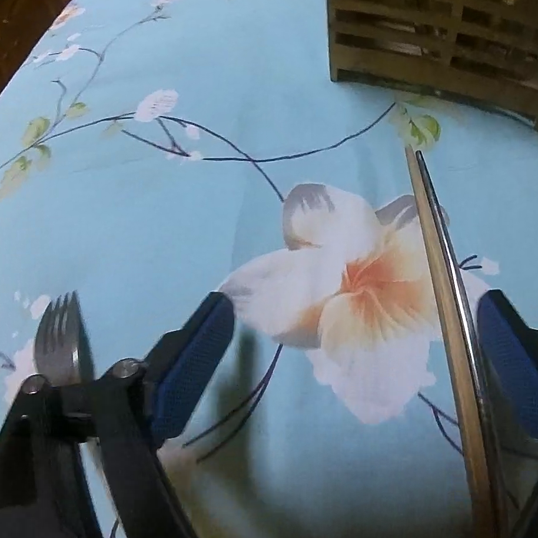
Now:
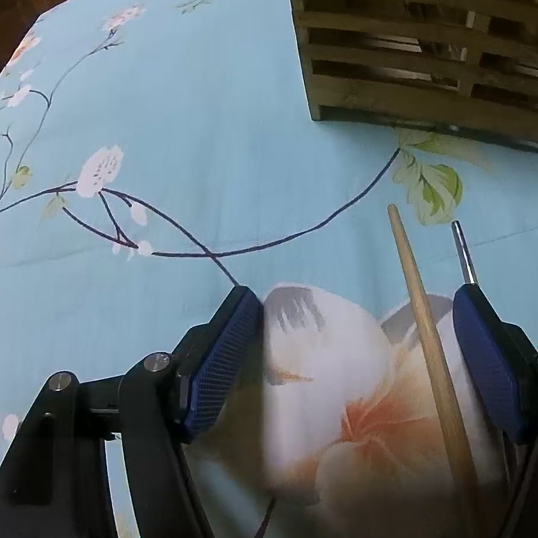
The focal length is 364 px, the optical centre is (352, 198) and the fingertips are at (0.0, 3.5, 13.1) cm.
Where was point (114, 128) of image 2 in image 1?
[166, 77]
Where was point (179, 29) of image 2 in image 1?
[220, 10]
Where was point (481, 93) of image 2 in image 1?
[457, 64]
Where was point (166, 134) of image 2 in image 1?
[215, 82]
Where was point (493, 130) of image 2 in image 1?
[466, 94]
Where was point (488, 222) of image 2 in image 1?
[457, 156]
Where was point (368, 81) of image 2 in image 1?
[376, 51]
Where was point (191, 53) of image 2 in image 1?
[233, 28]
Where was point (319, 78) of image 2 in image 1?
[340, 47]
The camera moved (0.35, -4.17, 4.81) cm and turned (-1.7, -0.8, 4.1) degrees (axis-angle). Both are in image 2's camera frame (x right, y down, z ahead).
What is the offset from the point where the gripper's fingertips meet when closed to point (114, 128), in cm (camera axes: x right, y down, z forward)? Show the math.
Match in image 1: (166, 77)
Lens distortion: too large to triangulate
Estimated depth ≈ 16.9 cm
Right of the camera ≈ -13.3 cm
Down from the camera ≈ -3.9 cm
From the fingertips = (right, down, depth) - fingertips = (-13.3, -3.9, 16.9) - (0.0, 3.5, 13.1) = (-13.3, -7.4, 3.8) cm
Between the fingers? no
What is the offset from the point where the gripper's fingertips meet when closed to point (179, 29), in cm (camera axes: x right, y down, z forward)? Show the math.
Match in image 1: (220, 10)
Lens distortion: too large to triangulate
Estimated depth ≈ 22.2 cm
Right of the camera ≈ -12.5 cm
Down from the camera ≈ -12.2 cm
From the fingertips = (right, down, depth) - fingertips = (-12.5, -12.2, 22.2) - (0.0, 3.5, 13.1) = (-12.5, -15.7, 9.1) cm
Between the fingers? no
